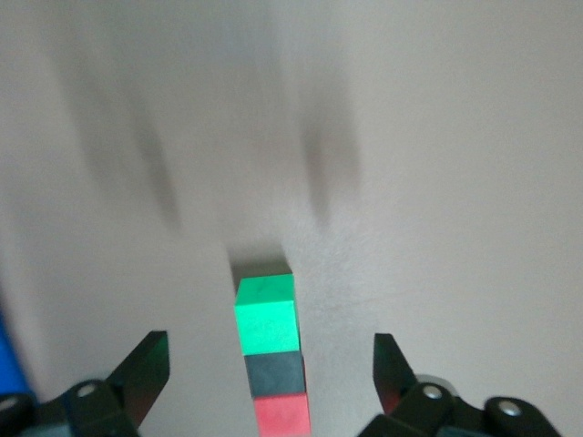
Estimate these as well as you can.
Need to know the nearer one: the green cube at pixel column 266, row 314 or pixel column 457, row 192.
The green cube at pixel column 266, row 314
Need to know the nearer one: pixel column 84, row 295 or pixel column 359, row 78.
Pixel column 359, row 78
Need to know the nearer one: pixel column 38, row 417 or the black cube at pixel column 276, row 371.
Pixel column 38, row 417
Need to know the nearer one: the red cube at pixel column 281, row 414 or pixel column 359, row 378.
The red cube at pixel column 281, row 414
Need to know the nearer one: pixel column 111, row 319 or pixel column 164, row 54.
Pixel column 164, row 54
If you measured straight from the green cube at pixel column 266, row 314 to the red cube at pixel column 281, row 414 with a ruler, what would you get (centimeters)?
6.7 cm
